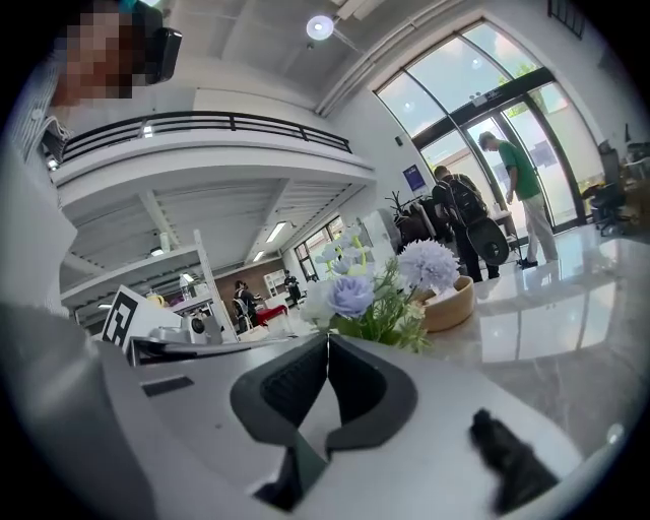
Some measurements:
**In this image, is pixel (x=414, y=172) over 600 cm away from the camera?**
No

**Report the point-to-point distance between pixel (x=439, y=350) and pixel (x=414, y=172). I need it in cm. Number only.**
329

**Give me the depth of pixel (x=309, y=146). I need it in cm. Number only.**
202

